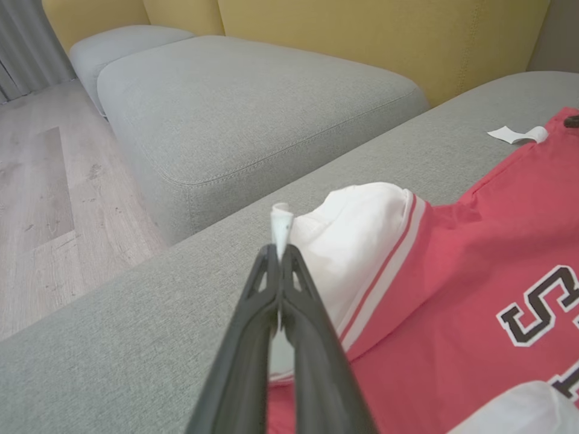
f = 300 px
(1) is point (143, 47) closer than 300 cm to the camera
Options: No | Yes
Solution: Yes
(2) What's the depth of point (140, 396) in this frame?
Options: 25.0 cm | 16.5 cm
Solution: 16.5 cm
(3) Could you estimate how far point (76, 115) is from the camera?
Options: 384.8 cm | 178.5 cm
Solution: 178.5 cm
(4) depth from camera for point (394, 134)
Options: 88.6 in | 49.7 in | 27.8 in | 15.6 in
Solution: 15.6 in
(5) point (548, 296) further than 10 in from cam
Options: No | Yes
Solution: No
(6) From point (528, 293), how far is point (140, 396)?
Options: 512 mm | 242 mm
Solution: 242 mm
